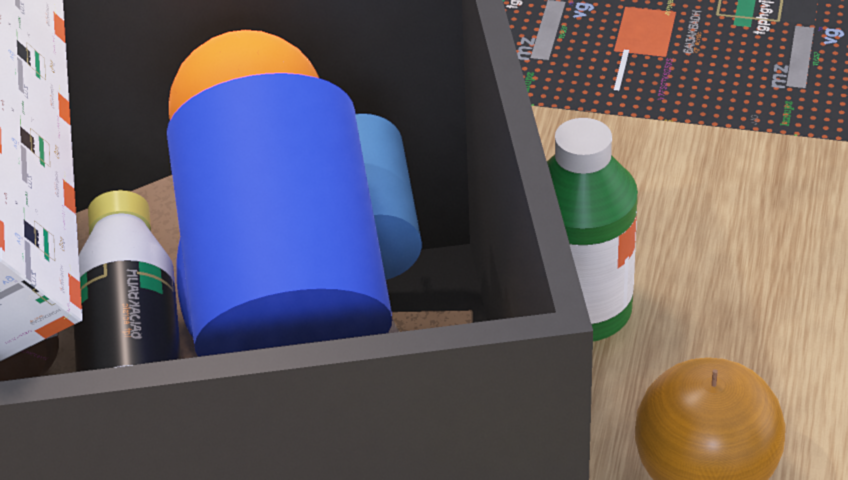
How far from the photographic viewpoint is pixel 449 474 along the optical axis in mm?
868

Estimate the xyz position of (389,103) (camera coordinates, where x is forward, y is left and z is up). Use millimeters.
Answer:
(1093, 19, 75)

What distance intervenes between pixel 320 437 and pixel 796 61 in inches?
75.33

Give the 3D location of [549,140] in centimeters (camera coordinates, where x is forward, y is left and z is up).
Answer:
(124.3, -7.9, 6.2)

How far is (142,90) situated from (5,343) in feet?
0.855

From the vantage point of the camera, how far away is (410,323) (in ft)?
3.480

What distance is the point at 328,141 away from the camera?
88.4cm

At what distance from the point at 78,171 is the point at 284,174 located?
0.265 m

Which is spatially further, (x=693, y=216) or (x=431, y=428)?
(x=693, y=216)

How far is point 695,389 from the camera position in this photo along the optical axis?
0.993 metres

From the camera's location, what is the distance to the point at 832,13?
2.720 m

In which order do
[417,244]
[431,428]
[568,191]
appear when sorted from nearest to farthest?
[431,428], [417,244], [568,191]

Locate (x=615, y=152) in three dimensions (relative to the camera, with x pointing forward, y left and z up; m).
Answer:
(1.233, -0.119, 0.054)

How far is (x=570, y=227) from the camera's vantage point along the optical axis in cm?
105.6

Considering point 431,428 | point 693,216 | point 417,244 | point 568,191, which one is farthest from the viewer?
point 693,216

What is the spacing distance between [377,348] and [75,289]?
13.3cm

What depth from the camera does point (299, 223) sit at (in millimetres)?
855

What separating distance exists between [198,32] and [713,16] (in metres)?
1.771

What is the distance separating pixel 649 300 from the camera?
113.8 cm

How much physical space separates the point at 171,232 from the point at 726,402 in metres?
0.292

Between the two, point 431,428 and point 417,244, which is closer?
point 431,428

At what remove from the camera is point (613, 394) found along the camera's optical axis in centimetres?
108.7
